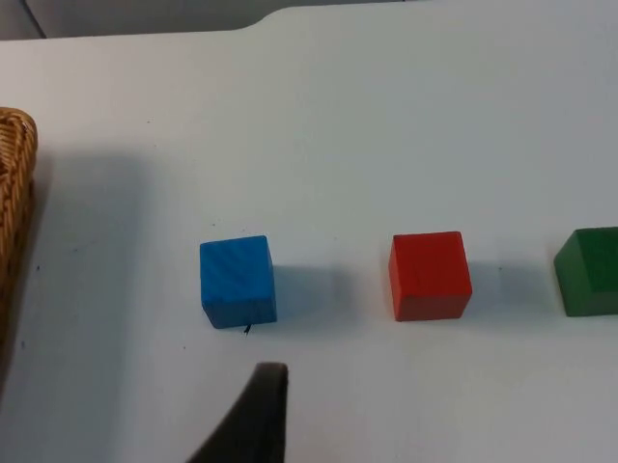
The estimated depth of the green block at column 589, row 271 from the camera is 39 centimeters.
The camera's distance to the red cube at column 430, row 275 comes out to 40 centimeters.
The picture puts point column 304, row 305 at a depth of 44 centimeters.
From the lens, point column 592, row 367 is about 41 centimeters away.
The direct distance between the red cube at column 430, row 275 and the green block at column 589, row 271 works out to 10 centimeters.
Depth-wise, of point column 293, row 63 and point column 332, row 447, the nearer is point column 332, row 447.
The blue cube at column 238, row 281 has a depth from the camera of 40 centimeters.
